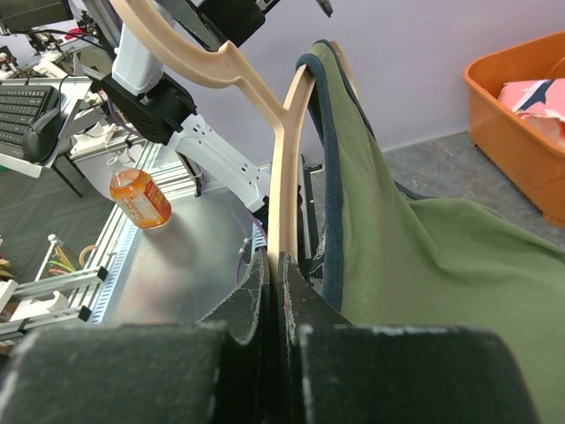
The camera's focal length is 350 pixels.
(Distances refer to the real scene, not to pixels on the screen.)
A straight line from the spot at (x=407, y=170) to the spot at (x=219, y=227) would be 46.2 centimetres long.
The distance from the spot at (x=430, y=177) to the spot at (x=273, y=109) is 64.9 centimetres.
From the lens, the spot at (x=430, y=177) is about 74.8 centimetres away.
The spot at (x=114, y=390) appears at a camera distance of 3.1 centimetres.
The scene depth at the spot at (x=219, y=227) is 84.1 centimetres.
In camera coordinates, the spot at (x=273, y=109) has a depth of 19.0 centimetres.
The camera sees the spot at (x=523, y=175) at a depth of 60.1 centimetres.
